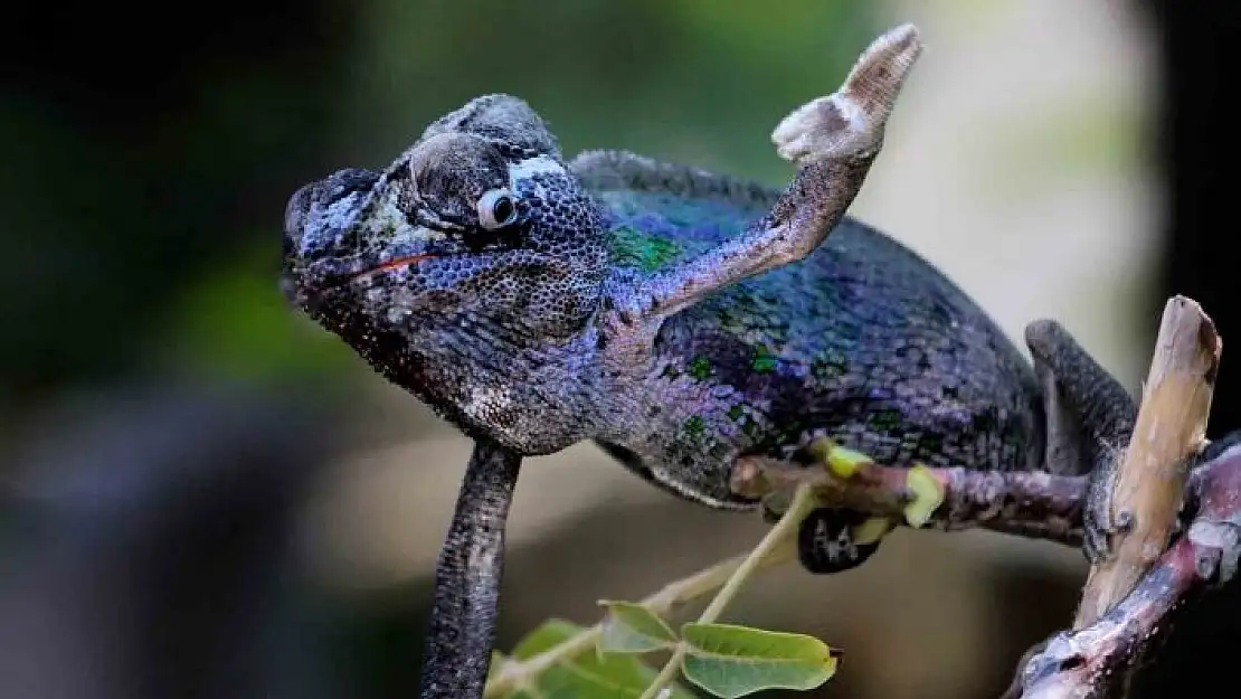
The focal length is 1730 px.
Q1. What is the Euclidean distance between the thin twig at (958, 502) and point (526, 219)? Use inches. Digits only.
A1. 2.8

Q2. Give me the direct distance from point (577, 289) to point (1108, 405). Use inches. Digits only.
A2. 3.4

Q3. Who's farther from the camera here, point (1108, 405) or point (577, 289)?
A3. point (1108, 405)

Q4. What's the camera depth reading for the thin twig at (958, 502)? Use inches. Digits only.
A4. 9.3

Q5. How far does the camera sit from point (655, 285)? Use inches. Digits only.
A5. 8.9

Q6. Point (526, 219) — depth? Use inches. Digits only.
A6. 8.5

